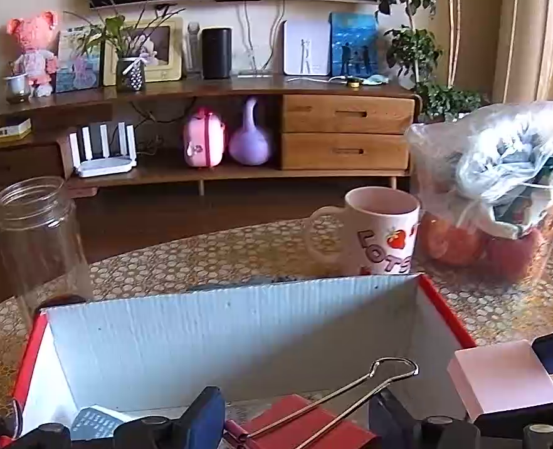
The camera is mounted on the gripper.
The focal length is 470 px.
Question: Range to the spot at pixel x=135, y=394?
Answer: The spot at pixel x=135, y=394 sits about 32.9 cm away.

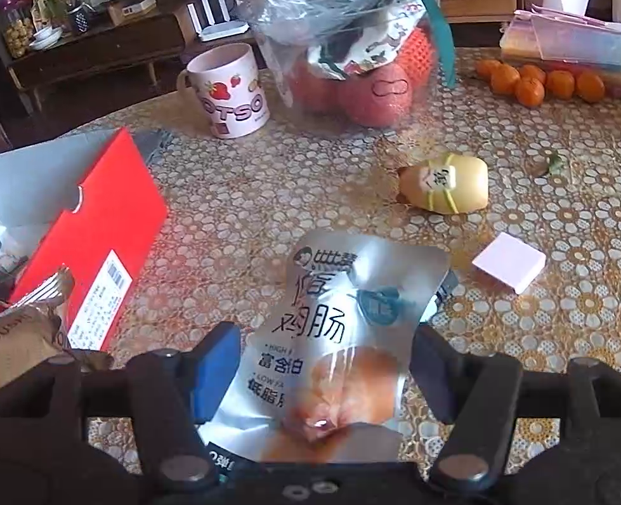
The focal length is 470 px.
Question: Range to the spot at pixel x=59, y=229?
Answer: The spot at pixel x=59, y=229 sits about 31.4 cm away.

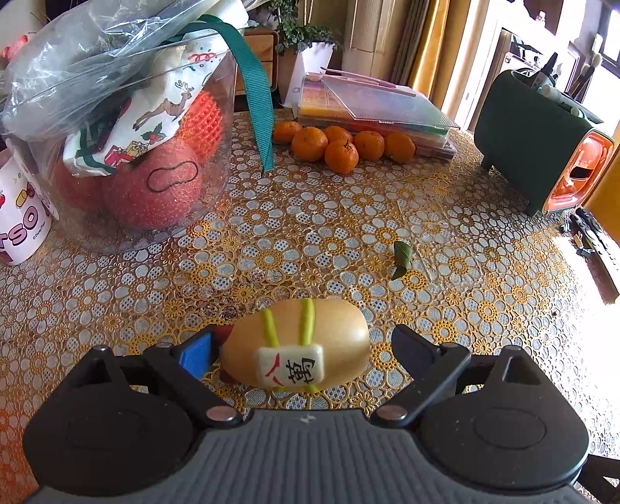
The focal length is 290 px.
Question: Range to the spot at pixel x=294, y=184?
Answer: The spot at pixel x=294, y=184 sits about 26.3 cm away.

